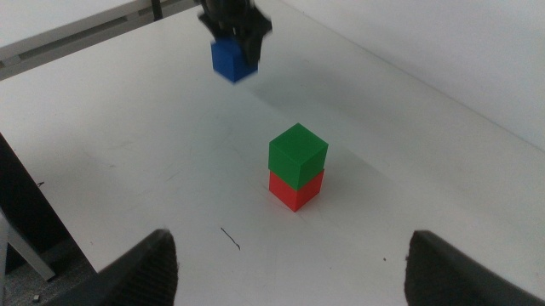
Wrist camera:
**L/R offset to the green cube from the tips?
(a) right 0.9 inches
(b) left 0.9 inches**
a

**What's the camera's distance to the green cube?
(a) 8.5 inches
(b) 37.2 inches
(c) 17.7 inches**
c

